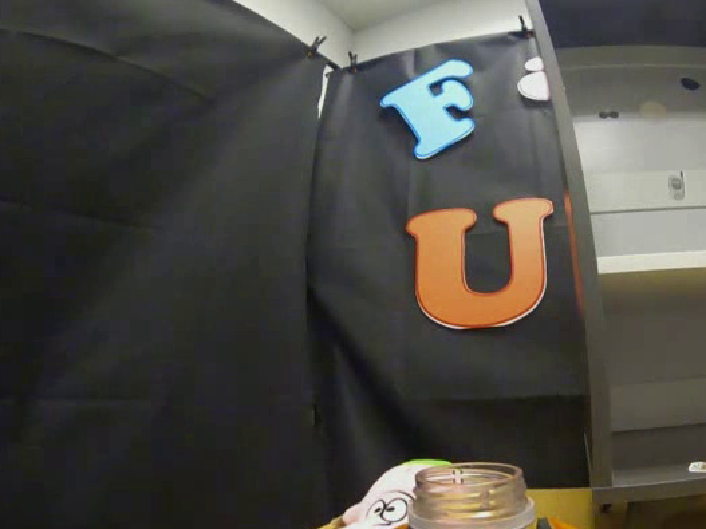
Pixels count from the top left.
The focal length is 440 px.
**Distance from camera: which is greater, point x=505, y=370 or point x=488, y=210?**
point x=488, y=210

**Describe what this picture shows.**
Black cloth is clipped up as a backdrop with a blue F and an orange U on it, with light-coloured shelves on the right and a clear open container beside a pink toy with a cartoon face at the bottom.

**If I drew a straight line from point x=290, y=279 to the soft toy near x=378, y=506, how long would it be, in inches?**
25.0 in

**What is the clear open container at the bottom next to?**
It is next to a pale pink toy with a cartoon face.

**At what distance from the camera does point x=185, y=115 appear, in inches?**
35.9 in

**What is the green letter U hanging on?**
The U is orange, not green; it's on a black cloth.

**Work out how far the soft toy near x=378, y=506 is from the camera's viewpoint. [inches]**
17.1 in

